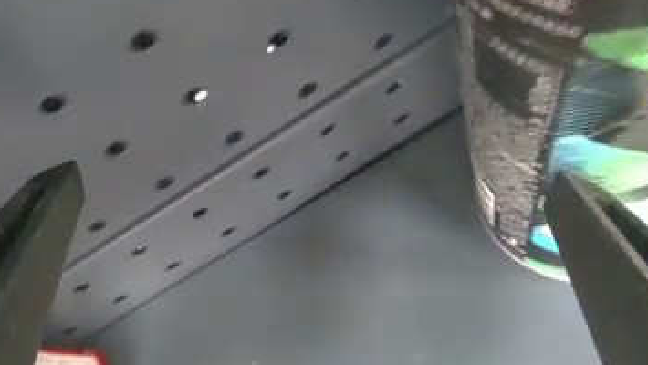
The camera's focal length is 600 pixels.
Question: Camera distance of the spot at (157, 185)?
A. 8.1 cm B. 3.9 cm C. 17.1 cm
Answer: C

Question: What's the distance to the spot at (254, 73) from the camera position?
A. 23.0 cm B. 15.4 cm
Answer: B

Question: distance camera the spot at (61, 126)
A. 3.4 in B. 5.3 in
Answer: B

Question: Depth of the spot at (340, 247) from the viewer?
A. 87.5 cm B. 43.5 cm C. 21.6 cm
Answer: C

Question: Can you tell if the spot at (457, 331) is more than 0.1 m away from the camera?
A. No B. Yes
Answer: B

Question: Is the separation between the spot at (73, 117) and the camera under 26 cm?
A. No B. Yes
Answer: B

